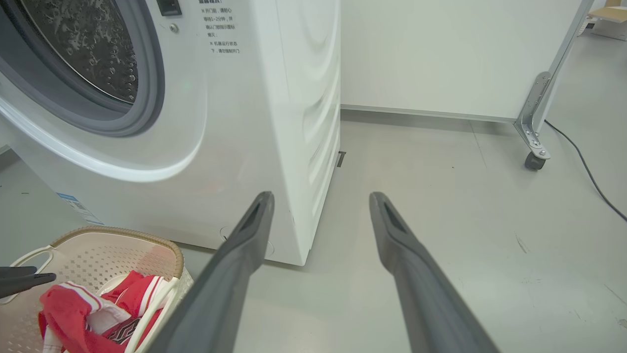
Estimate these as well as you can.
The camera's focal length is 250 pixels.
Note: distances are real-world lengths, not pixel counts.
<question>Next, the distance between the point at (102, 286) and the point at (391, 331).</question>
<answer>584 millimetres</answer>
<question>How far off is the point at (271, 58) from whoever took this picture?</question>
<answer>251 millimetres</answer>
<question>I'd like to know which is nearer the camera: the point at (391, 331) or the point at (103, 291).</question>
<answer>the point at (391, 331)</answer>
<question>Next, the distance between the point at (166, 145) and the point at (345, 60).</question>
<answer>637 millimetres</answer>
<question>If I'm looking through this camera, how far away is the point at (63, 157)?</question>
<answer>417 millimetres</answer>
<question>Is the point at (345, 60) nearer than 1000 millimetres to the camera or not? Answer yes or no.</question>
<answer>yes</answer>
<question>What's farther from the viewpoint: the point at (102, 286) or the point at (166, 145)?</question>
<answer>the point at (102, 286)</answer>
